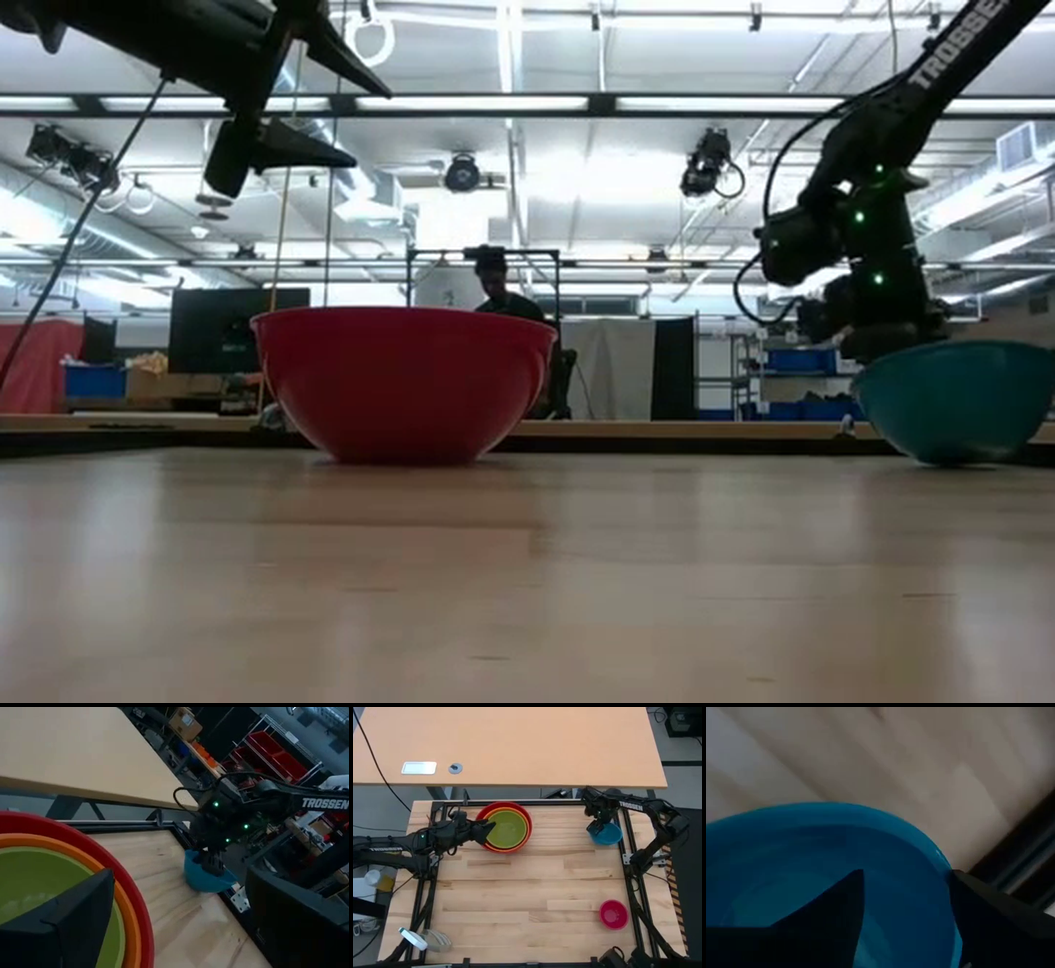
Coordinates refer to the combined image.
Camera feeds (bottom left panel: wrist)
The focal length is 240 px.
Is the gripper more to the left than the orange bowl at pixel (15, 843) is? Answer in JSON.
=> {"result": false}
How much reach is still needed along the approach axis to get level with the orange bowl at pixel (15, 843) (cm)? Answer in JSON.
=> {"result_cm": 15.4}
